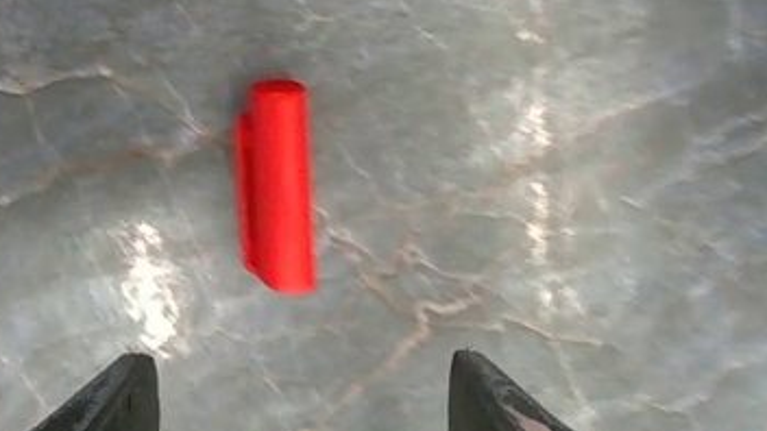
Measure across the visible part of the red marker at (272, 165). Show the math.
True size ≈ 4.1 cm
Endpoints: (268, 79), (279, 290)
Size in pixels = √((279 - 268)² + (290 - 79)²) = 211 px
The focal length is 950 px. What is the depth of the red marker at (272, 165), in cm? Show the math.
Depth = focal length · true size / size in pixels = 950 · 4.1 / 211 = 18.5 cm
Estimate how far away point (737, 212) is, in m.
0.21
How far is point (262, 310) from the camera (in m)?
0.20
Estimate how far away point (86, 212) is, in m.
0.19
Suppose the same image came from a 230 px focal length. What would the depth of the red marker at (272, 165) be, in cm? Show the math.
Depth = focal length · true size / size in pixels = 230 · 4.1 / 211 = 4.5 cm
